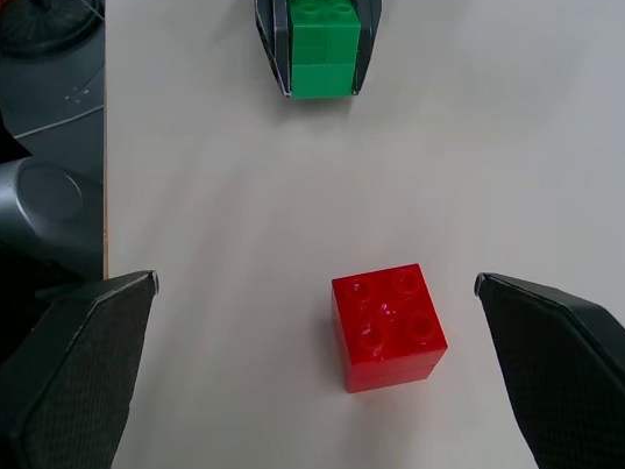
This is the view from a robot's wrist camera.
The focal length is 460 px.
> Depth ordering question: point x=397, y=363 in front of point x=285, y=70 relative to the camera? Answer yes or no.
yes
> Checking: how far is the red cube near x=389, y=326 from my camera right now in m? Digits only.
0.147
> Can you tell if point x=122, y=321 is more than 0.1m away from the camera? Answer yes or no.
no
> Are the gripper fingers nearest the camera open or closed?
Open
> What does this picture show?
A red studded block sits on a pale tabletop between two dark gripper fingers, with a green block held between another pair of dark fingers at the top.
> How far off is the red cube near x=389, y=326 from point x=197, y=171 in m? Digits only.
0.139
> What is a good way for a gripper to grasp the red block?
By two opposite sides
